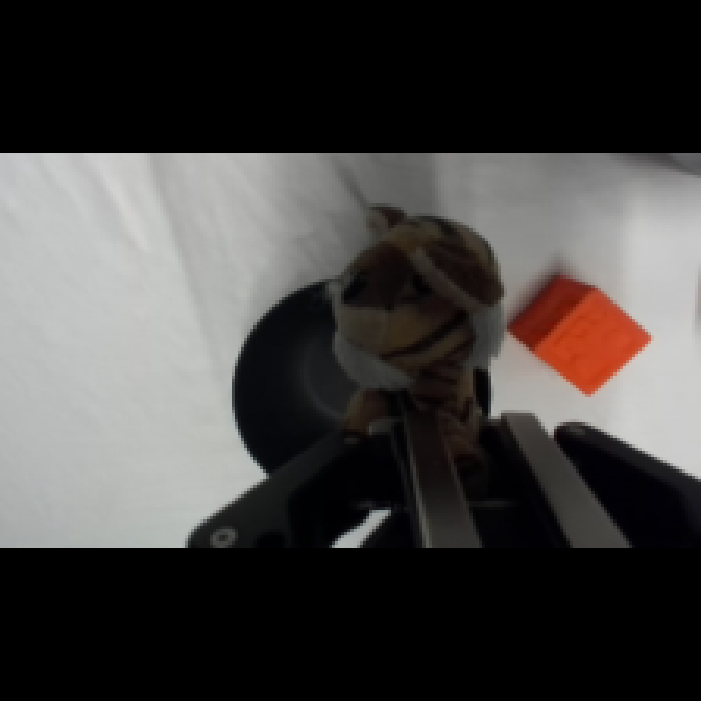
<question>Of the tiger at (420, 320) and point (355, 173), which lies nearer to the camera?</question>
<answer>The tiger at (420, 320)</answer>
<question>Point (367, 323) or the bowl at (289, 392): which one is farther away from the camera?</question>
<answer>The bowl at (289, 392)</answer>
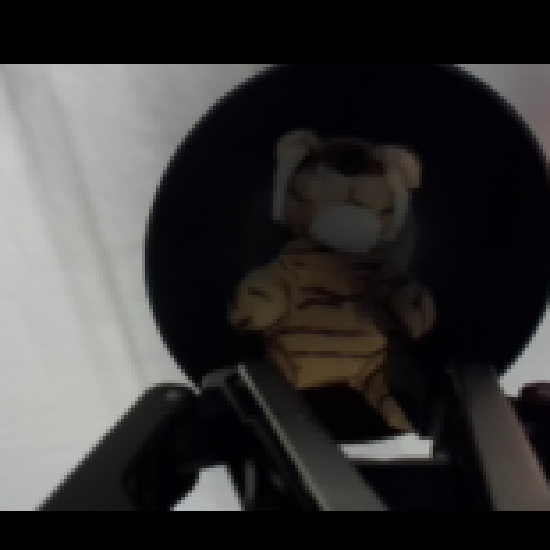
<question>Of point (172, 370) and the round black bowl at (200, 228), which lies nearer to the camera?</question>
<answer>The round black bowl at (200, 228)</answer>
